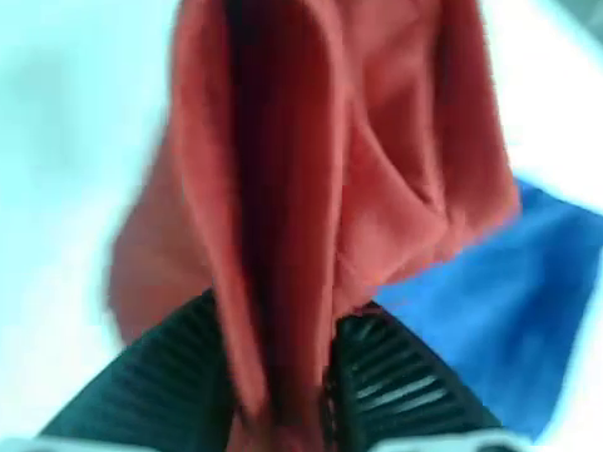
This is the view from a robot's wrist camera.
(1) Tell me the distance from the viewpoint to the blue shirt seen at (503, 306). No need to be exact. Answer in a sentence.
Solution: In this image, the depth of the blue shirt seen at (503, 306) is roughly 292 mm.
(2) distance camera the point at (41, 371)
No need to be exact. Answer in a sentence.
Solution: The depth of the point at (41, 371) is 277 mm.
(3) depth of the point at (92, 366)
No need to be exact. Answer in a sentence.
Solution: The point at (92, 366) lies at roughly 283 mm from the camera.
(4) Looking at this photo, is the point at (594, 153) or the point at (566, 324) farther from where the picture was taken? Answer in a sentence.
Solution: Measured from the camera, the farther of the point at (594, 153) and the point at (566, 324) is the point at (594, 153).
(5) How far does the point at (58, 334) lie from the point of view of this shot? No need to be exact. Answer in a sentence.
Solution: As far as I can tell, the point at (58, 334) is 279 mm from the camera.
